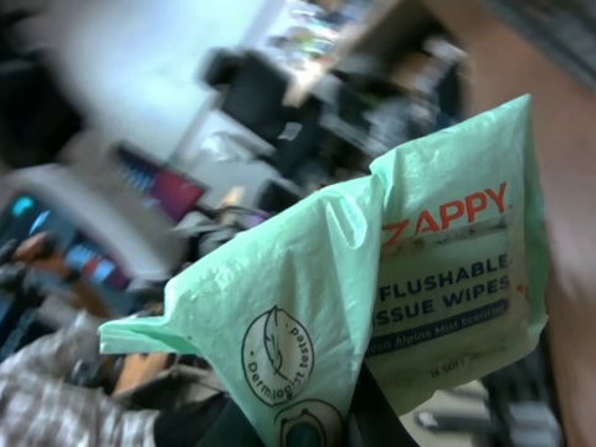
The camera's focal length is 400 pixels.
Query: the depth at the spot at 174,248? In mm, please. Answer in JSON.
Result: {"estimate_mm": 442}
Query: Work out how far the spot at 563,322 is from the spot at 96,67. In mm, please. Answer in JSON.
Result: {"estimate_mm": 3152}
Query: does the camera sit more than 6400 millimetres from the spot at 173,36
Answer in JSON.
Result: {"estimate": false}
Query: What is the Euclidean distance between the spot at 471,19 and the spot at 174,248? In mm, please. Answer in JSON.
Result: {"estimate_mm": 764}
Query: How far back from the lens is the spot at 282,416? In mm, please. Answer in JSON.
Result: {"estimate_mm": 69}
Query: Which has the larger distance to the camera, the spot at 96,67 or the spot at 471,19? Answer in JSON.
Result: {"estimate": "spot at 96,67"}
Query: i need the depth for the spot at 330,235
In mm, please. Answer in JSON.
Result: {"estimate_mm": 78}
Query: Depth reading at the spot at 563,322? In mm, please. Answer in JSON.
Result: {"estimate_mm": 363}
